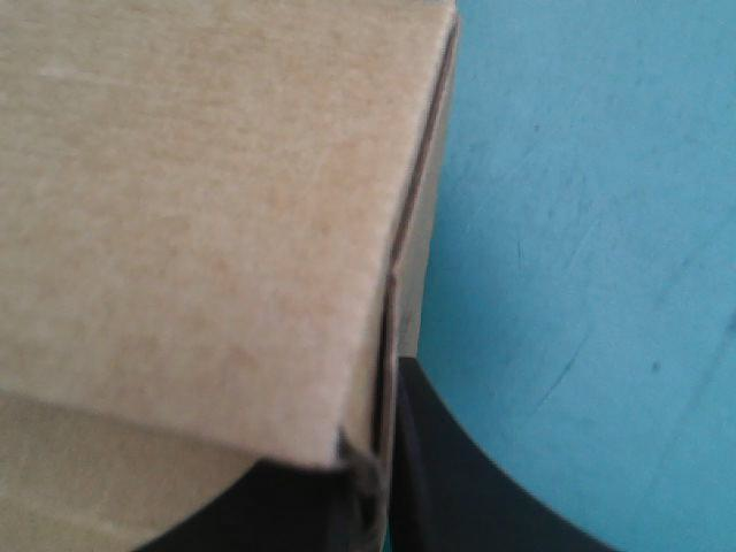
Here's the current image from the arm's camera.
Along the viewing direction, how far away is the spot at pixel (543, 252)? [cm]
25.5 centimeters

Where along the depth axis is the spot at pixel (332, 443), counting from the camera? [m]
0.081 meters

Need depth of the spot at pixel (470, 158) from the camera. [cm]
25.9 centimeters

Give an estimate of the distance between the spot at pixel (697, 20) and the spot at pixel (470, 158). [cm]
11.1 centimeters

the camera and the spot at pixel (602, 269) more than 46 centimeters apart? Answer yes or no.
No

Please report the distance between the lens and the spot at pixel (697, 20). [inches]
9.6 inches

